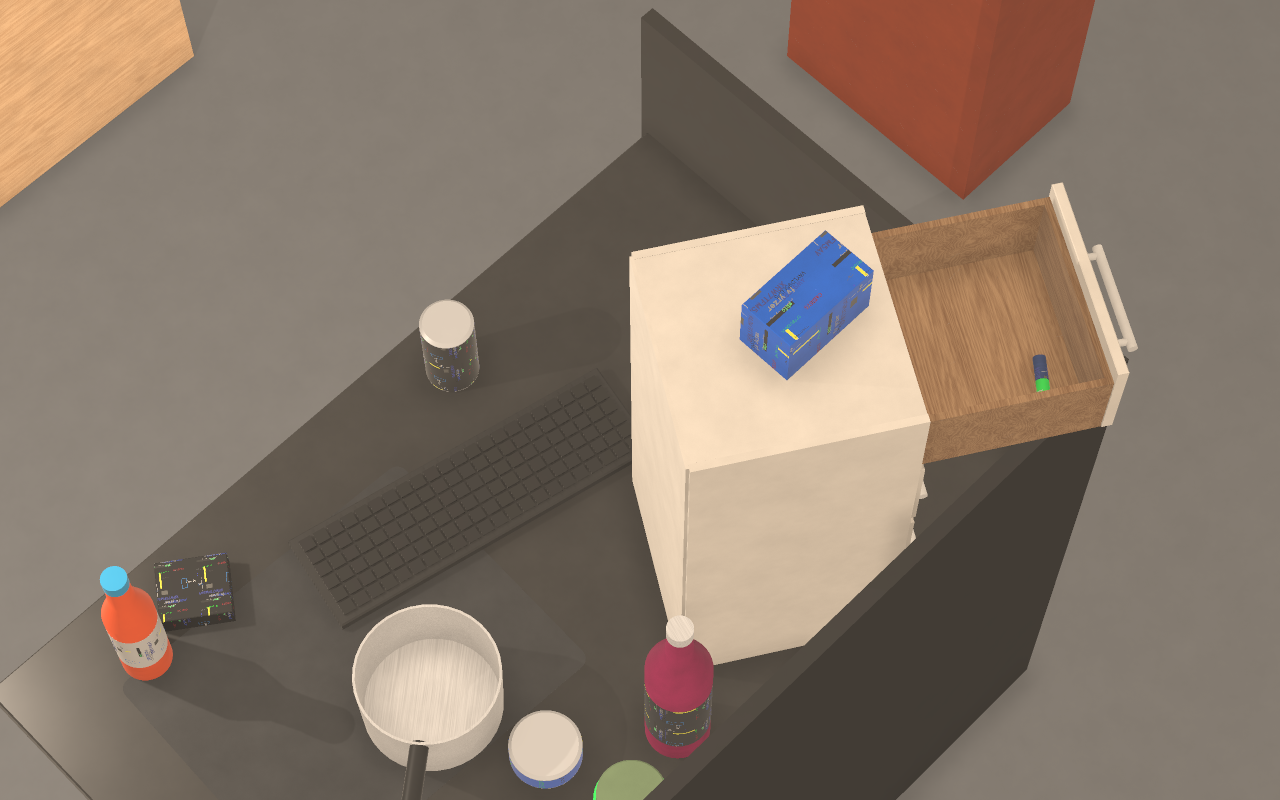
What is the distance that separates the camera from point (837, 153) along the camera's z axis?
14.079 ft

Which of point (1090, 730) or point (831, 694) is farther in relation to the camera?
point (1090, 730)

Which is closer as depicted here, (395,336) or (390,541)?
(390,541)

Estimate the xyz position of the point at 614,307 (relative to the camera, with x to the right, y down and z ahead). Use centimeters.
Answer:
(-3.2, -11.5, 347.8)

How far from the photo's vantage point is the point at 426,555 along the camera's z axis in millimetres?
3308

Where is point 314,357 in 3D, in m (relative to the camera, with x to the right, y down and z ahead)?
(-0.482, -0.063, 4.134)

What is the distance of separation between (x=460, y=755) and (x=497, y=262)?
0.67 metres

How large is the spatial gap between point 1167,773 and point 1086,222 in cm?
87.9

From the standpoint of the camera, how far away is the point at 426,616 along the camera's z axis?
3.22m

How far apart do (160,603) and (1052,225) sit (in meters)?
1.13

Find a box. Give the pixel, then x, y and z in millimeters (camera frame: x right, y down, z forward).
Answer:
(806, 305), at (166, -94, 2775)

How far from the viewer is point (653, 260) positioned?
2.88 metres

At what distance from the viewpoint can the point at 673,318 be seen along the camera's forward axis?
9.365ft

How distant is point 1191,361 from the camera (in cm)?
412.6

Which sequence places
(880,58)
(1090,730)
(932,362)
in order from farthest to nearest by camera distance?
1. (880,58)
2. (1090,730)
3. (932,362)

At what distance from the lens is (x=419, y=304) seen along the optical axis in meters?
4.17

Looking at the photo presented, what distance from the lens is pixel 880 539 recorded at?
9.977ft

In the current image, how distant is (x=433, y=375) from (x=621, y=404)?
0.23 meters
